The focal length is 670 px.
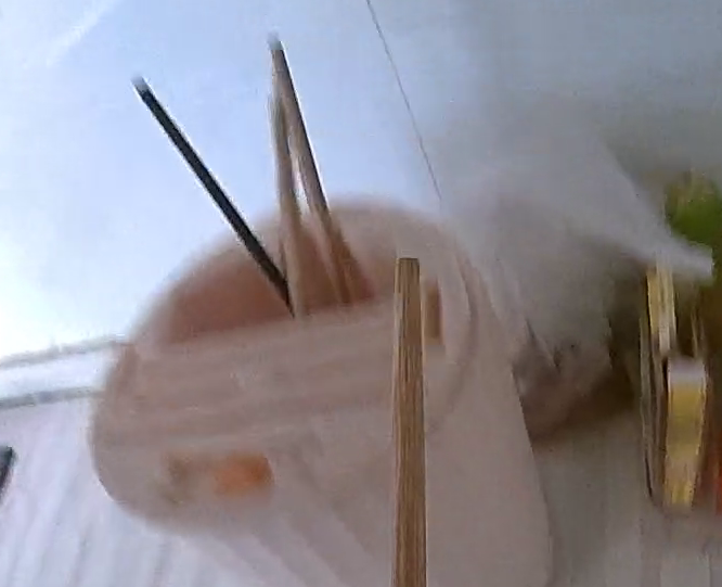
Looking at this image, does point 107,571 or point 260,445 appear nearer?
point 260,445

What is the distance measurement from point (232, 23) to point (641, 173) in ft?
0.738

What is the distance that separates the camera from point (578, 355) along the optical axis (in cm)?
39.0

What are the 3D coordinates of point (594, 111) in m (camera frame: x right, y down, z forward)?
(0.114, -0.098, 0.316)

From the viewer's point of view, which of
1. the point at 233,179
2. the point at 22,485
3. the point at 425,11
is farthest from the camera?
the point at 22,485

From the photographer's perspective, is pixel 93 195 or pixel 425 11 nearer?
pixel 425 11

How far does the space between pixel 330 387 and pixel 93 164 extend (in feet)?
0.955

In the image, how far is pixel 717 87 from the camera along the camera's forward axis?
0.286 m

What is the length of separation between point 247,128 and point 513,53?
15.0cm

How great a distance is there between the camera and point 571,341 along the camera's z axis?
1.269 feet

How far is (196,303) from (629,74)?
0.747ft

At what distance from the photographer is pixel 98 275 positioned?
1.576 feet

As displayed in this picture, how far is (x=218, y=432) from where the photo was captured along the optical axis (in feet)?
0.622

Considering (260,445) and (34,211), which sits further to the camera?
(34,211)

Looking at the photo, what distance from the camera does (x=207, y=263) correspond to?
0.288 m

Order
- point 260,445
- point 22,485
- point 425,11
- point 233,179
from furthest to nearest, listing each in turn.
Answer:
point 22,485, point 233,179, point 425,11, point 260,445

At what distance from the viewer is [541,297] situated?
0.374 m

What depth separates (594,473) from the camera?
38.5 cm

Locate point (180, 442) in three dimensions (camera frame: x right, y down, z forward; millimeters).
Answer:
(-55, 43, 192)

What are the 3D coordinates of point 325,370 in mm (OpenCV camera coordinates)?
(-10, 22, 193)

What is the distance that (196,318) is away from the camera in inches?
10.99

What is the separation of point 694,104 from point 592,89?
5.2 centimetres

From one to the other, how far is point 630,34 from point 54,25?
0.296 m
